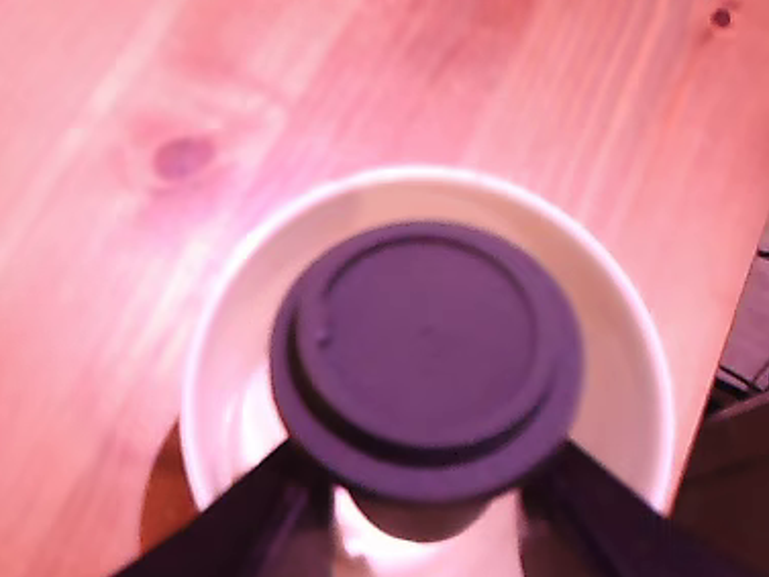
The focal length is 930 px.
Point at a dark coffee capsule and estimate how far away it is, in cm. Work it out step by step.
Location: (425, 361)
Edge pixels: (270, 362), (584, 362)
Span in pixels = 584 - 270 = 314 px
Actual span ≈ 3.6 cm
Distance from the camera = focal length · actual span / span in pixels = 930 · 3.6 / 314 = 10.7 cm
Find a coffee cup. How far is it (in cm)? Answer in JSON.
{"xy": [429, 412], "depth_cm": 9.9}
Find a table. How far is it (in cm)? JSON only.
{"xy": [31, 145], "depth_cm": 23.1}
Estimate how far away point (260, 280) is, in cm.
16.2
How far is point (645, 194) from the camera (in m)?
0.26
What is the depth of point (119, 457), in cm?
21.5
